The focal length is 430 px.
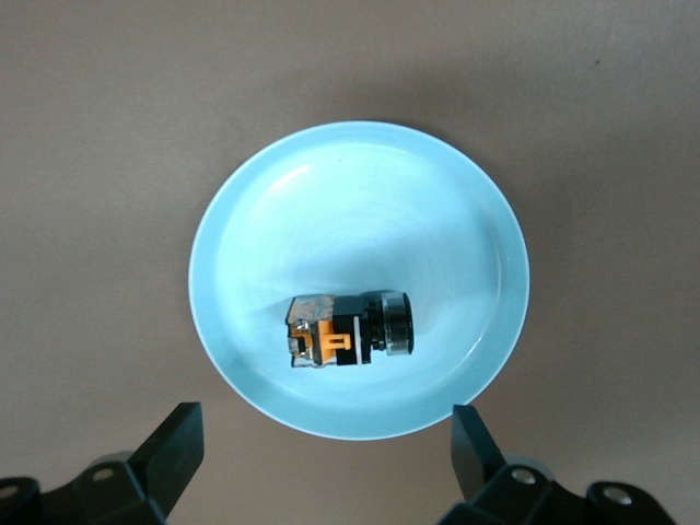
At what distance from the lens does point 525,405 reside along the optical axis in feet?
0.905

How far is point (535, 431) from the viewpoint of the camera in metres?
0.282

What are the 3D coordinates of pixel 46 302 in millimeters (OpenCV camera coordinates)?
(-187, 21, 256)

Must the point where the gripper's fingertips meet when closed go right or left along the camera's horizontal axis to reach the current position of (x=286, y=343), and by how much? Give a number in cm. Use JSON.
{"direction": "left", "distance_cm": 3.1}

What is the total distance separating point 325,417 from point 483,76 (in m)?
0.216

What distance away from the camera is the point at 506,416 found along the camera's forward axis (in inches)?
10.95

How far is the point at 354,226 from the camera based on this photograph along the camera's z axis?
0.236 metres

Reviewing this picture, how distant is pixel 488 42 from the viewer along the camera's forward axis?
21.2 cm

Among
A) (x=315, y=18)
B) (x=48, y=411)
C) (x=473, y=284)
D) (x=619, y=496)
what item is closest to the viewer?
(x=619, y=496)

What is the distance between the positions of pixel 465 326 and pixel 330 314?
8.4 centimetres

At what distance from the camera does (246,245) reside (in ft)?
0.778

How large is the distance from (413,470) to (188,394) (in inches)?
6.34

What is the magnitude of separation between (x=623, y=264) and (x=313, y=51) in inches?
8.32

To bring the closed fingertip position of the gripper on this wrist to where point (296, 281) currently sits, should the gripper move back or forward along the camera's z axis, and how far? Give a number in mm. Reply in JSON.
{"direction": "forward", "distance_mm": 82}

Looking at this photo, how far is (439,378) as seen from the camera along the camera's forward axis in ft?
0.859

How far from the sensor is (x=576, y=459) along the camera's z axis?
0.947 ft

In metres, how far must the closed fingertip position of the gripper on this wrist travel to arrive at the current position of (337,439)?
0.105

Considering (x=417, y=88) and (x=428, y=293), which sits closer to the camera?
(x=417, y=88)

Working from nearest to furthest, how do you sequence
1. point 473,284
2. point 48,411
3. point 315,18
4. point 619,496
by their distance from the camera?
1. point 619,496
2. point 315,18
3. point 473,284
4. point 48,411

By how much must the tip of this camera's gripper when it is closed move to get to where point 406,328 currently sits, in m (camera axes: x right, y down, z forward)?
(0.038, -0.030, 0.059)

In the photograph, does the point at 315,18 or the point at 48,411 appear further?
the point at 48,411

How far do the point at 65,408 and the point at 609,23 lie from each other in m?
0.391

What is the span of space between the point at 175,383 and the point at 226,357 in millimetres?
51

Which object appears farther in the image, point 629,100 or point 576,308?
point 576,308

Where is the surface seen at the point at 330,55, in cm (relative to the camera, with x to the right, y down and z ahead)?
(-1.2, -10.8, 21.5)

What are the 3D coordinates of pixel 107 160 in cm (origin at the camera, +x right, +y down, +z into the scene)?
(-13.5, -5.9, 23.1)

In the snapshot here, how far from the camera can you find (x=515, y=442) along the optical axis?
0.933 feet
